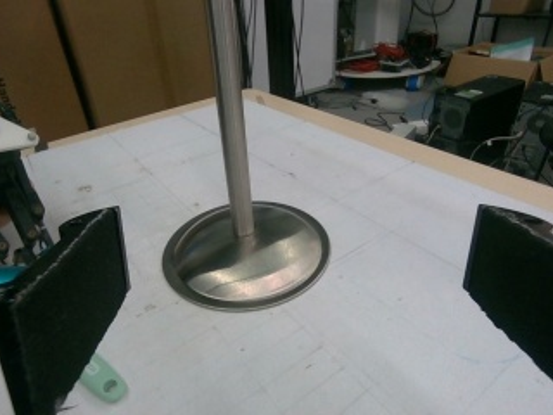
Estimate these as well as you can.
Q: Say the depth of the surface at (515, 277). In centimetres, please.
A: 8.0
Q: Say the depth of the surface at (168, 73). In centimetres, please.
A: 143.3
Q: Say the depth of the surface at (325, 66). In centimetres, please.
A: 290.6
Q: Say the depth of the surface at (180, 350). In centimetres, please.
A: 24.7
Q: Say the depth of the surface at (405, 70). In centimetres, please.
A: 293.7
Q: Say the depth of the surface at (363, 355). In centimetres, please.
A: 24.0
